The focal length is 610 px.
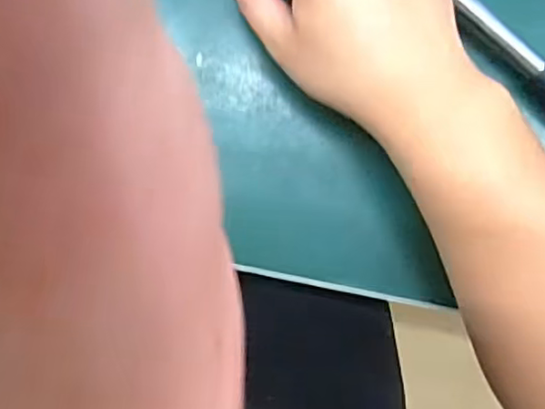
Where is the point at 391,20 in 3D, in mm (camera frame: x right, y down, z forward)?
(50, -78, 253)

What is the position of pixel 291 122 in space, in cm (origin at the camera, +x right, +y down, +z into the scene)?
(1.0, -4.5, 32.8)

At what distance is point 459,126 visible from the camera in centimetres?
26.4

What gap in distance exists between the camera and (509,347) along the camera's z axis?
0.306m

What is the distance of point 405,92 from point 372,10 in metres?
0.038

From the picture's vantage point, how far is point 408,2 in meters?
0.257

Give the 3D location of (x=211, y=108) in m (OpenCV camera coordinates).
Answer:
(-0.033, -0.053, 0.328)

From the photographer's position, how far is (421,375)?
56.7cm

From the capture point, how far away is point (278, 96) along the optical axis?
0.329 m

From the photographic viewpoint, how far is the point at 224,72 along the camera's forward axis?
327 mm

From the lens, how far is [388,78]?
0.854 feet

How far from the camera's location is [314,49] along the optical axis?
0.870ft

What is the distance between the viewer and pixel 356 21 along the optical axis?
252 mm
